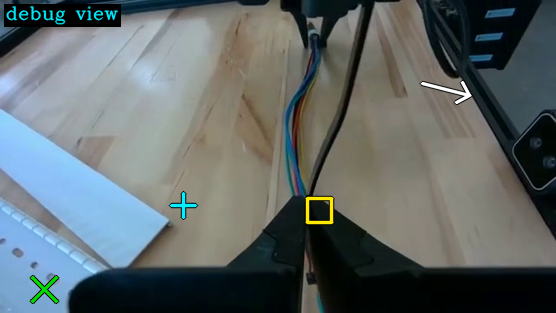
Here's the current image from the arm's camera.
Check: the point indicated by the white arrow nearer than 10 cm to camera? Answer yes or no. No.
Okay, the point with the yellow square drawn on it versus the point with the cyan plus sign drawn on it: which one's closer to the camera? The point with the yellow square drawn on it.
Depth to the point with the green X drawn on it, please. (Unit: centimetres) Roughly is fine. 21 cm.
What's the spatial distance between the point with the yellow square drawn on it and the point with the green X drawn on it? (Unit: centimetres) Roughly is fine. 24 cm.
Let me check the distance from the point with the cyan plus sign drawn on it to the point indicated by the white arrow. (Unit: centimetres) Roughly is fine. 30 cm.
